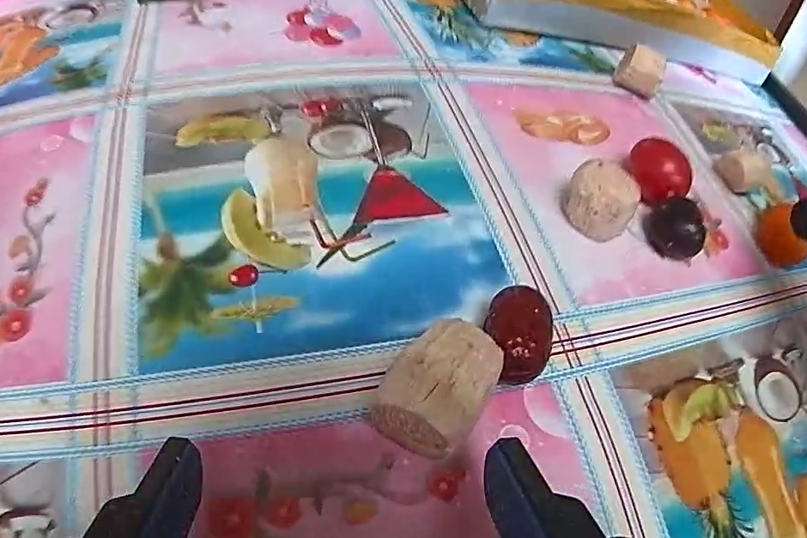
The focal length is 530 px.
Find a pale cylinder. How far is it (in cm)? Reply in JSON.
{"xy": [435, 386], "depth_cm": 12.3}
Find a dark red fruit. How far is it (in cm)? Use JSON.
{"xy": [519, 323], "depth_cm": 14.4}
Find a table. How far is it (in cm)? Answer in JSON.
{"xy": [262, 10], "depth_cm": 26.1}
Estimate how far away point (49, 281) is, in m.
0.157
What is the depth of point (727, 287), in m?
0.185
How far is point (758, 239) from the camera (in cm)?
20.6
